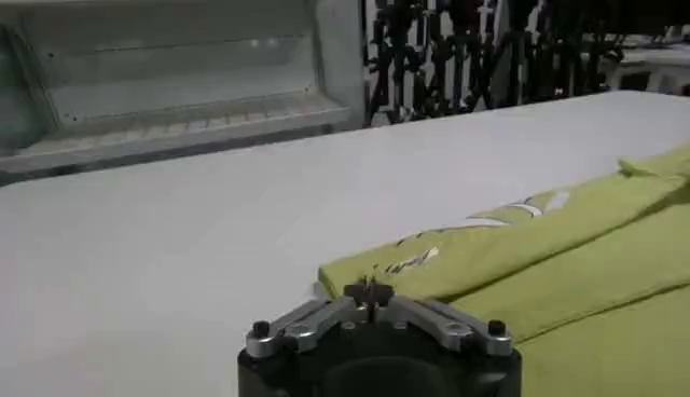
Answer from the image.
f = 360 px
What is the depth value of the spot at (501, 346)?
12.9 centimeters
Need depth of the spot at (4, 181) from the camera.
87.2 centimeters
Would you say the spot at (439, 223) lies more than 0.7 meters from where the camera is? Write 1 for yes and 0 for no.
0
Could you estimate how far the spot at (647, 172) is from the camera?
37.6 centimeters
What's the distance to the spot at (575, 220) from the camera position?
30.5 centimeters
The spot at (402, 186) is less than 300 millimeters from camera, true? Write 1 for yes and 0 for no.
0
